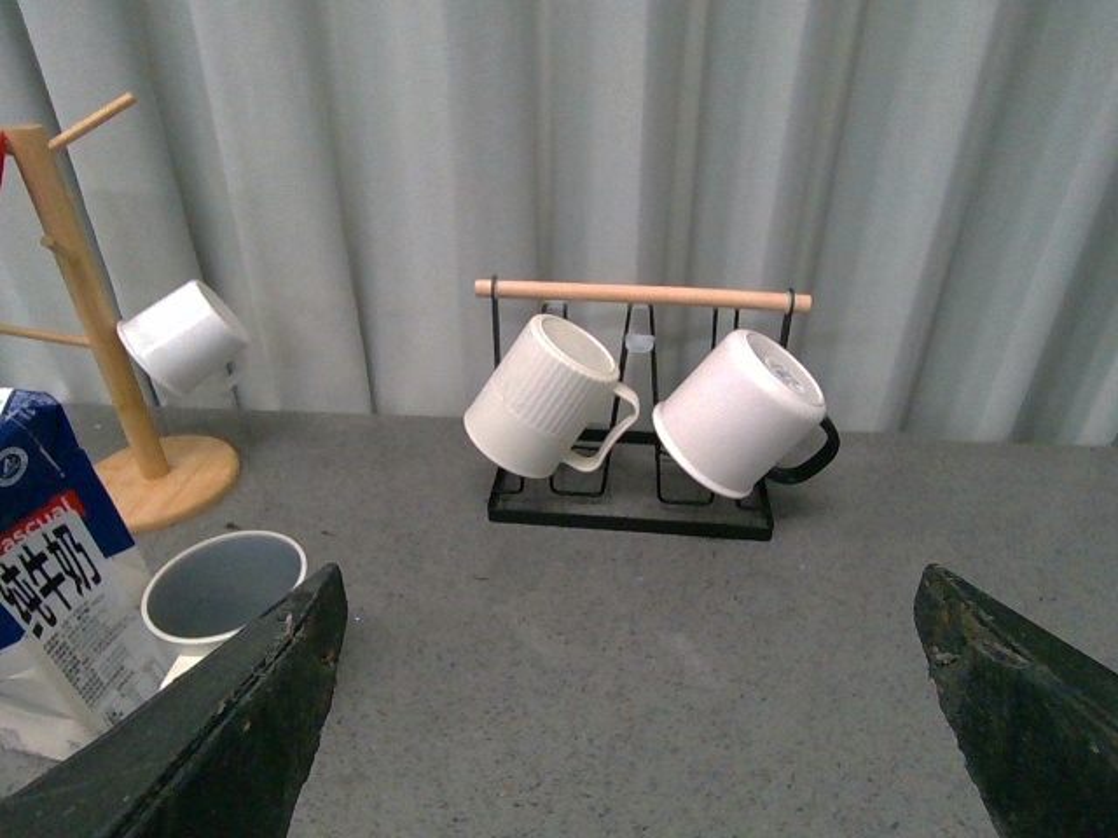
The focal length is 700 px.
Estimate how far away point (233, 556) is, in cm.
39.5
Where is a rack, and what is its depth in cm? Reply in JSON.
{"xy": [612, 498], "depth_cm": 57.9}
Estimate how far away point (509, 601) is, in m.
0.482
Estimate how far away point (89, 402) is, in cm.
72.1
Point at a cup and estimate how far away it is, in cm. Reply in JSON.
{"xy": [552, 383], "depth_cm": 47.1}
